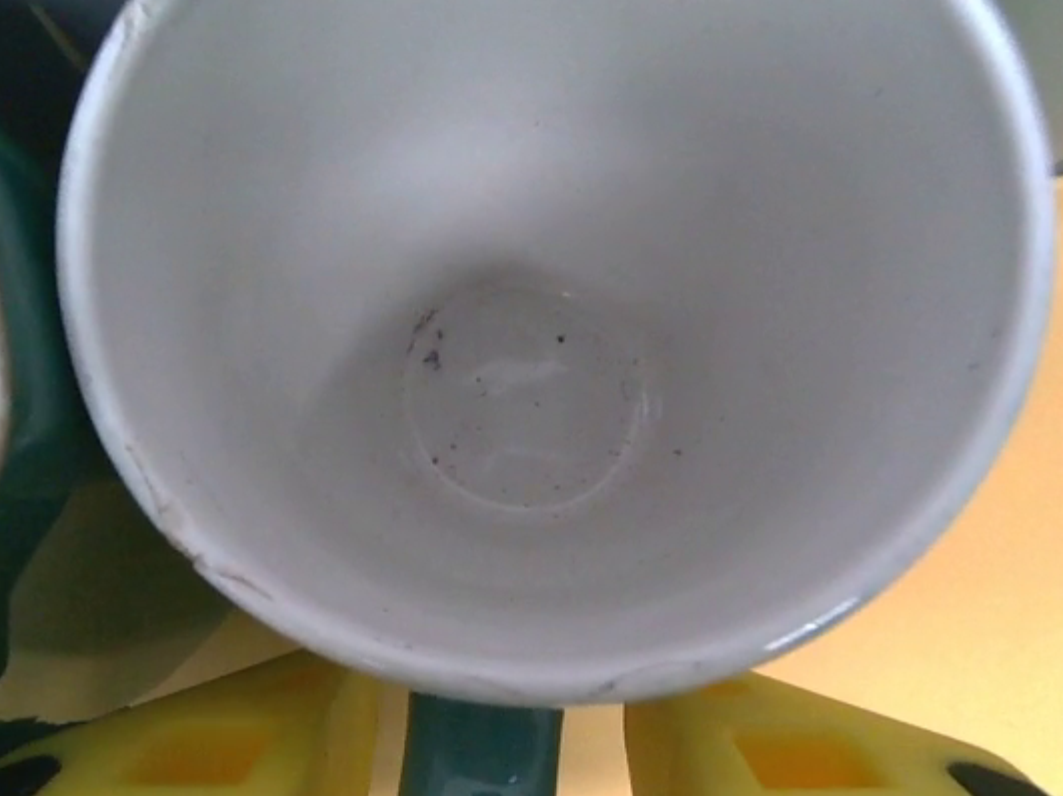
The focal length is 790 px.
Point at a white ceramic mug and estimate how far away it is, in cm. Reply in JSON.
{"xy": [559, 277], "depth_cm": 13.9}
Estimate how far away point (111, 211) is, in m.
0.068
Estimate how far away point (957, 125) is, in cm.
6.9
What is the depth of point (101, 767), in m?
0.063
